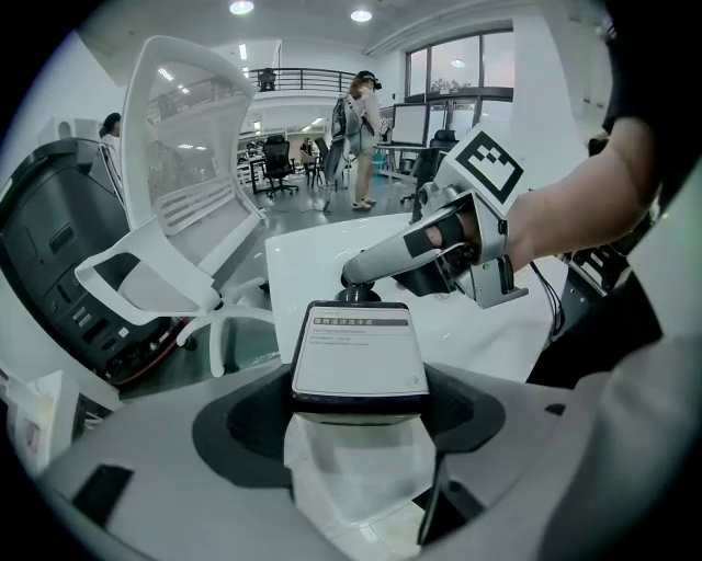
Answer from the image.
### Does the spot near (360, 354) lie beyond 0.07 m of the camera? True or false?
True.

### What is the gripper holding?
a box with a printed label

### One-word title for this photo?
Workspace

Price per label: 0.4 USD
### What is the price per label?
0.4 USD

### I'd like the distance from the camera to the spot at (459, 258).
0.140 m.

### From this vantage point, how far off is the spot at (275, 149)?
2.387 m.

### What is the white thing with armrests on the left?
an office chair

